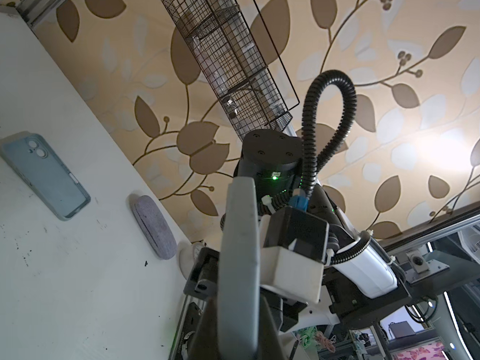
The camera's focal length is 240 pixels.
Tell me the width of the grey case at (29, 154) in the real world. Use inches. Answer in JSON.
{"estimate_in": 2.9}
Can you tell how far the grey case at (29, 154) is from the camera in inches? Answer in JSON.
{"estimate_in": 16.4}
